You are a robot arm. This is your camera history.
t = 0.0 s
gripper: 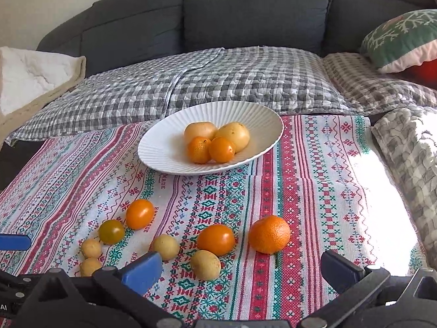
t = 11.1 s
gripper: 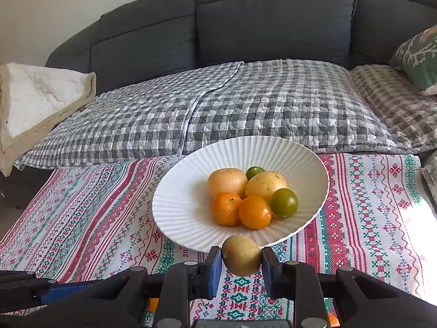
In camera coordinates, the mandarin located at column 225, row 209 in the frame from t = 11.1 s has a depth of 262 mm.
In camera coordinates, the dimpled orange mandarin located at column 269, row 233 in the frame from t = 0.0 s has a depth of 211 mm.
